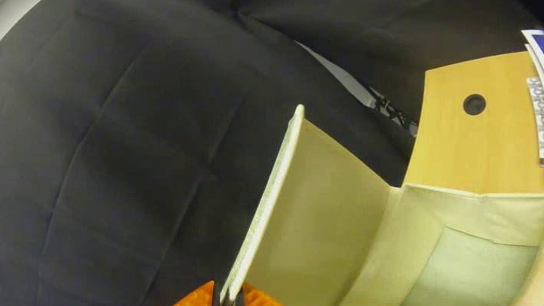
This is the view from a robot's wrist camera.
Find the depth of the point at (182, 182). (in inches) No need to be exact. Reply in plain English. The point at (182, 182) sits 27 inches from the camera.
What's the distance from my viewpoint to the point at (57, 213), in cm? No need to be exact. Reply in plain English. The point at (57, 213) sits 54 centimeters from the camera.
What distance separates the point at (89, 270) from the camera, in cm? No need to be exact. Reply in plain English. The point at (89, 270) lies at roughly 55 centimeters from the camera.
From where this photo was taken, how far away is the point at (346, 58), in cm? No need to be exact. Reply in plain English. The point at (346, 58) sits 78 centimeters from the camera.
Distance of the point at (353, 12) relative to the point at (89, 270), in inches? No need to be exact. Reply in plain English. Taking depth into account, the point at (89, 270) and the point at (353, 12) are 46 inches apart.
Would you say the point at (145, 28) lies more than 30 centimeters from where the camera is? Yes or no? yes
